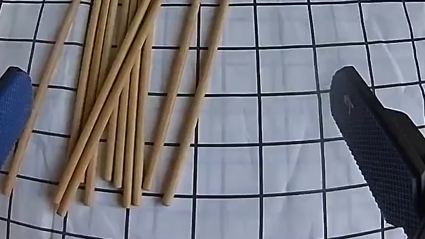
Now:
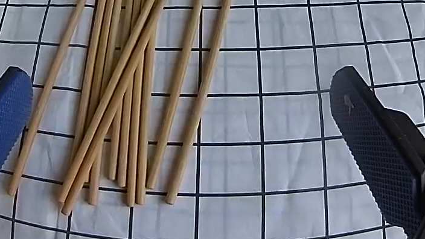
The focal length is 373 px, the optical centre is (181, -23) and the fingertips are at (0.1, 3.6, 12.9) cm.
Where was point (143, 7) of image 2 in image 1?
[141, 4]
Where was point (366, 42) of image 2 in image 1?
[367, 41]
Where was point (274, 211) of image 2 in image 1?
[272, 212]
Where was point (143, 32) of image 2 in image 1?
[141, 30]
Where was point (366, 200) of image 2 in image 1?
[365, 200]
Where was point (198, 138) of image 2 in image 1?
[195, 139]
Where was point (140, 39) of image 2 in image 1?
[137, 37]
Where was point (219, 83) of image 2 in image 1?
[217, 82]
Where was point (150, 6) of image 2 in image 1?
[147, 4]
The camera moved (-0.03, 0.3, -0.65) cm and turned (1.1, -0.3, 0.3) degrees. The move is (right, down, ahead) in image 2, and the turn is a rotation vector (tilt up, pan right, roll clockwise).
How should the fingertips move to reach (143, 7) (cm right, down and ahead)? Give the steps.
In image 1: (141, 4)
Lens distortion: small
Corrected for the turn = (141, 4) rotated by (-1.1, 0.3, -0.3) degrees = (143, 11)
Disparity in y = 11 − 7 = 4 px, too small to triangulate
Depth by eye ≈ 31.3 cm
Right of the camera = (x − centre x) × depth ÷ focal length = (143 − 181) × 31.3 ÷ 373 = -3.2 cm
Down from the camera = (y − centre y) × depth ÷ focal length = (7 − (-23)) × 31.3 ÷ 373 = 2.5 cm
Offset = (right, down, depth) − fingertips = (-3.2, 2.5, 31.3) − (0.1, 3.6, 12.9) = (-3.3, -1.1, 18.4) cm
Would closing now pinch that exact spot? no
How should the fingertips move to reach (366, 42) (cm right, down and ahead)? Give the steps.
In image 1: (367, 41)
Lens distortion: too large to triangulate
Depth by eye ≈ 28.8 cm
Right of the camera ≈ 15.9 cm
Down from the camera ≈ 5.6 cm
Offset = (right, down, depth) − fingertips = (15.9, 5.6, 28.8) − (0.1, 3.6, 12.9) = (15.8, 2.0, 15.9) cm
Would closing now pinch that exact spot? no
